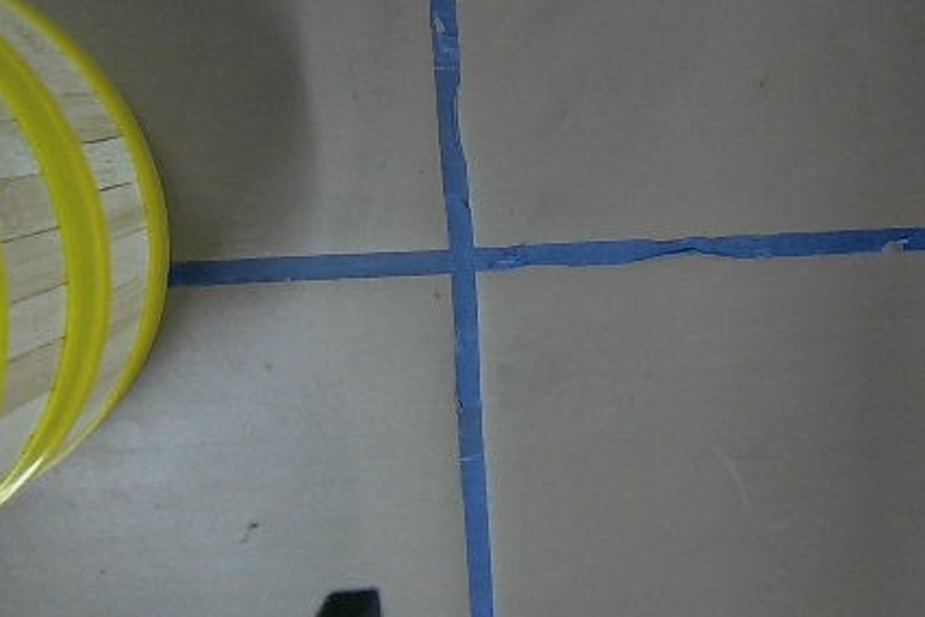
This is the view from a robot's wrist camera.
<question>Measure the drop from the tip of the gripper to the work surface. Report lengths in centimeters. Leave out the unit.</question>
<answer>25.7</answer>
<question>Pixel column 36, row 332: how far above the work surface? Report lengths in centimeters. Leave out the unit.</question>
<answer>9.9</answer>
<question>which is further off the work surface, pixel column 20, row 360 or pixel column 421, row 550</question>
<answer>pixel column 20, row 360</answer>
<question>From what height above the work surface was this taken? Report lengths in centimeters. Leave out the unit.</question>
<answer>40.4</answer>
